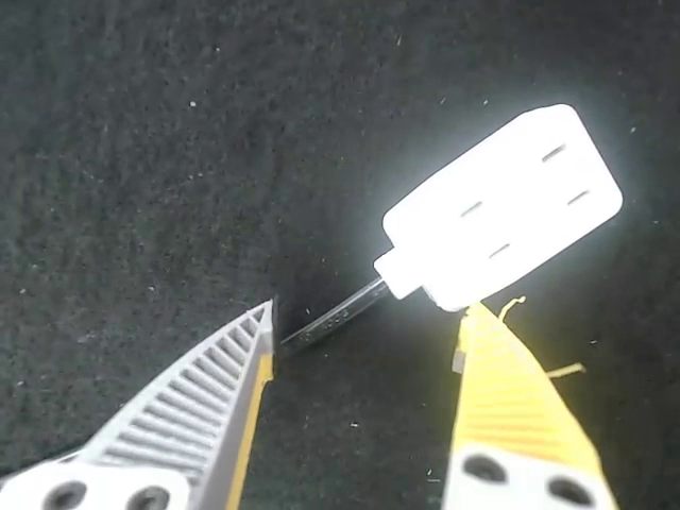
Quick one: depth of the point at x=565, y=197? 0.106 meters
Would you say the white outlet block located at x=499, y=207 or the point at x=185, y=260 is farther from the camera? the point at x=185, y=260
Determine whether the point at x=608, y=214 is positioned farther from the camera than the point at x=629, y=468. no
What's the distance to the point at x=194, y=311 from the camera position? 0.130 meters
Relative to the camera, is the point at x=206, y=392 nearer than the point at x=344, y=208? yes
